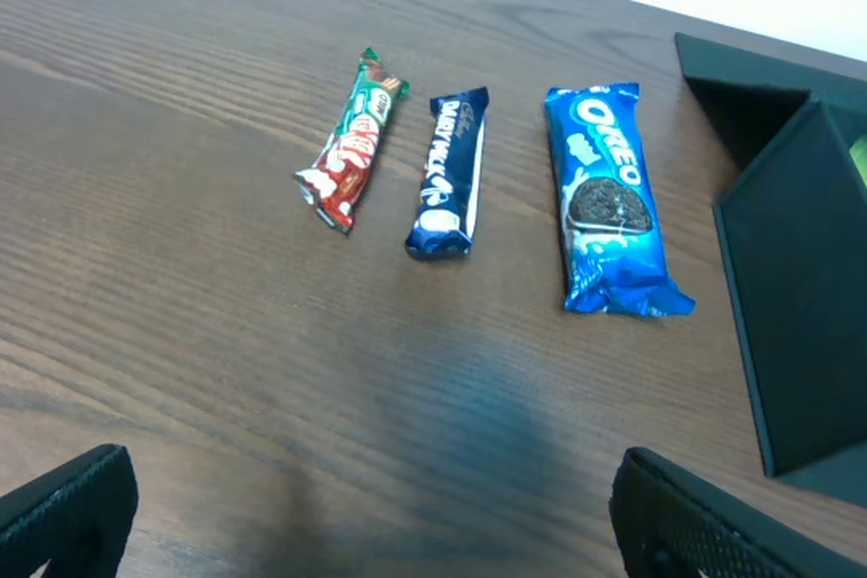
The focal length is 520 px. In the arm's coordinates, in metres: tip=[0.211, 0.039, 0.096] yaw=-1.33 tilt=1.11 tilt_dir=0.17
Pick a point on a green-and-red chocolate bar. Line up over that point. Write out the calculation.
Green-and-red chocolate bar: pixel (331, 182)
Where the gripper would land: (324, 574)
Error right in the picture: about -0.008 m
Error up in the picture: about 0.173 m
Picture right, in the arm's axes = (cos(yaw), sin(yaw)) = (cos(-1.33), sin(-1.33)) = (0.238, -0.971)
Picture up, in the arm's axes = (-sin(yaw), cos(yaw)) = (0.971, 0.238)
Move = error right * picture right + error up * picture up = -0.008 * (0.238, -0.971) + 0.173 * (0.971, 0.238) = (0.166, 0.049) m
Goal = tip + move = (0.211, 0.039) + (0.166, 0.049) = (0.377, 0.088) m
Length of the move = sqrt(0.166^2 + 0.049^2) = 0.173 m
Lined up to begin with (within 0.02 m)? 0.173 >= 0.02, so no
